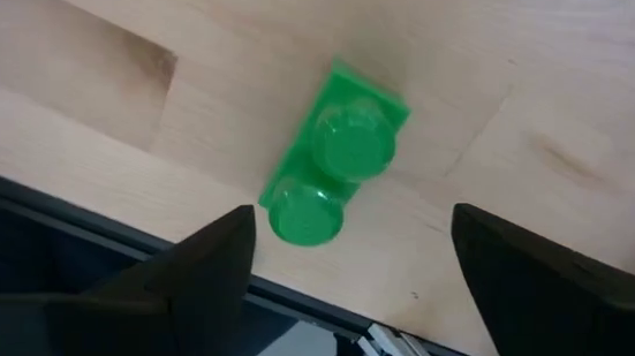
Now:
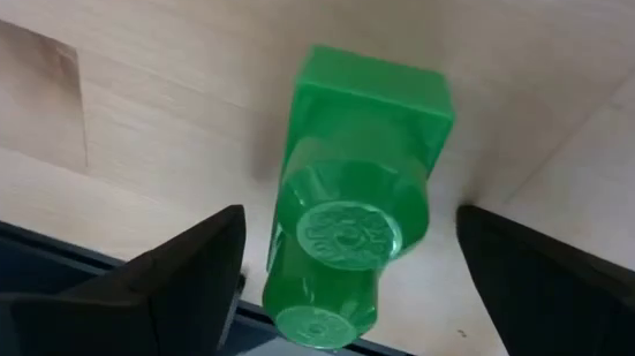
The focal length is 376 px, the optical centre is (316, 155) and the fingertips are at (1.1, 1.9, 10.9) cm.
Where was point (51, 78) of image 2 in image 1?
[151, 76]
